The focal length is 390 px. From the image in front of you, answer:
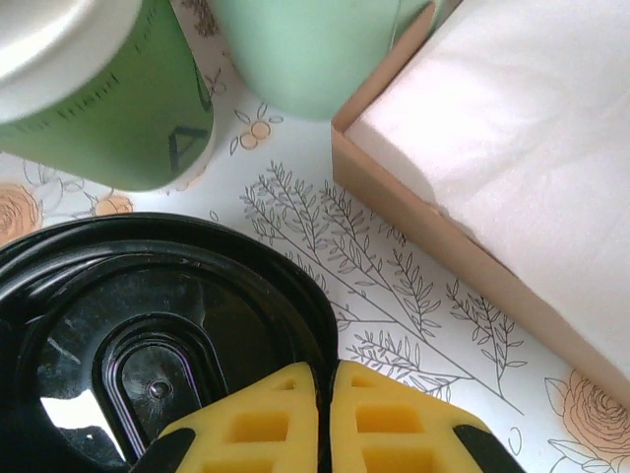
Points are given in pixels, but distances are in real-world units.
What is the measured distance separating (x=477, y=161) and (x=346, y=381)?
88mm

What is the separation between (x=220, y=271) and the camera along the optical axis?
0.111 m

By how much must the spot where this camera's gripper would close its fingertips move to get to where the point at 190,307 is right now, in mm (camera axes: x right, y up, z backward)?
(-38, 15, -18)

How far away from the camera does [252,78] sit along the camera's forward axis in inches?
6.88

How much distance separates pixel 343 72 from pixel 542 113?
0.074 meters

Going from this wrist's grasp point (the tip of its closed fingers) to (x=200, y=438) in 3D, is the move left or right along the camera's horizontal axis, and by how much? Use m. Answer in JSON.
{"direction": "left", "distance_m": 0.020}

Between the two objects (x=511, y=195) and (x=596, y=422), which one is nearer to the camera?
(x=511, y=195)

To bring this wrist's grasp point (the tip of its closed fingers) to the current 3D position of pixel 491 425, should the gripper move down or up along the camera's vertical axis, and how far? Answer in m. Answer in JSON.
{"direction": "down", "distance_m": 0.044}

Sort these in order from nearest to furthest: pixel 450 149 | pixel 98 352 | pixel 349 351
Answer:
pixel 98 352, pixel 450 149, pixel 349 351

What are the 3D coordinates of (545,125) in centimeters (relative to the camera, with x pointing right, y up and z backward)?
(7.8, 3.8, -13.0)

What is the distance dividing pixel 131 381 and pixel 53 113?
0.075 m

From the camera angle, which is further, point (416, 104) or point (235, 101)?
point (235, 101)

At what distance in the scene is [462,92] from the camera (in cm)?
14.2

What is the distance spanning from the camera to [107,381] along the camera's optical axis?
0.356ft

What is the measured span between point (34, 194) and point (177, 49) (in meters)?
0.123

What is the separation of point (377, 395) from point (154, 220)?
0.244 feet

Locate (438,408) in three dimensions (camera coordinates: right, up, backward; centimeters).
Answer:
(2.2, -3.1, -6.8)

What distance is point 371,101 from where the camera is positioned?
0.145 m

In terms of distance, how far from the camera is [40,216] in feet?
0.613

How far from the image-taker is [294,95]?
0.168 metres

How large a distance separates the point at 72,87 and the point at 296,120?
0.111 meters

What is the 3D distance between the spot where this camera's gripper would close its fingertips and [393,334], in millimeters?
83

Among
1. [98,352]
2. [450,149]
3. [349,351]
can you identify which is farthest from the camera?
[349,351]

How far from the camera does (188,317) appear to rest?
0.367 feet

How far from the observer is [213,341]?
113 millimetres

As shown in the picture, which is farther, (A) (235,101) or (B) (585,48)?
(A) (235,101)

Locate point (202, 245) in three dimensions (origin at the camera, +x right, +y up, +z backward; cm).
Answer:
(-3.3, -0.3, -11.0)
